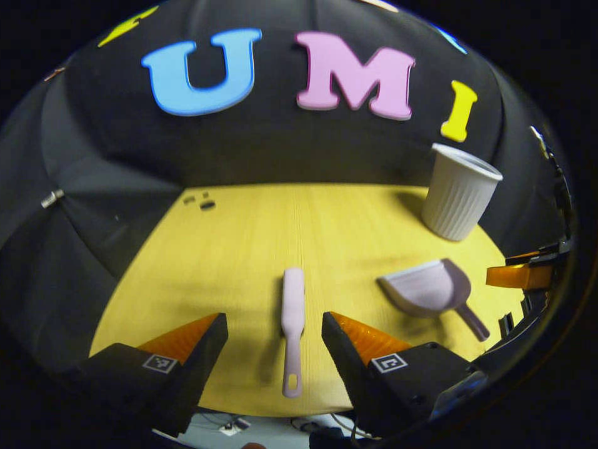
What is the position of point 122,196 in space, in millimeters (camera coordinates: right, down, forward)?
(-680, -131, 546)

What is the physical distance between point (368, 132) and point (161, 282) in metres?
0.746

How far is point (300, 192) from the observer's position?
0.730 meters

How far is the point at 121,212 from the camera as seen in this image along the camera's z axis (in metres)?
0.548

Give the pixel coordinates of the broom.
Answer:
(293, 312)

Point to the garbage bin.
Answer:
[458, 192]

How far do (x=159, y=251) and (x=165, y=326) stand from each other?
10.44 inches

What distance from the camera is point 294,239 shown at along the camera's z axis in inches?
20.48

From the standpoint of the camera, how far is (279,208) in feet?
2.097

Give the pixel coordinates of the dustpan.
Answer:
(423, 290)

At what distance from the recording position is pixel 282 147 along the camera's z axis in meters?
0.594

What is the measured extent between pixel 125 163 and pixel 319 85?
2.444 ft

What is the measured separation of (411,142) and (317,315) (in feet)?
2.109

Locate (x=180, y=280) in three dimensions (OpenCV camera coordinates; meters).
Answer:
(-0.267, 0.147, 0.382)

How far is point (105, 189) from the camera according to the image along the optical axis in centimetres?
46.7

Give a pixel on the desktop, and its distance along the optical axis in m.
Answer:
(245,231), 0.546 m

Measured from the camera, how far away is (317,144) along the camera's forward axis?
59.3cm

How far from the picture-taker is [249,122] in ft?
1.658

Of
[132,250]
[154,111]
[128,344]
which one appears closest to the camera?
[128,344]

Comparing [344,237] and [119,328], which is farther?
[344,237]
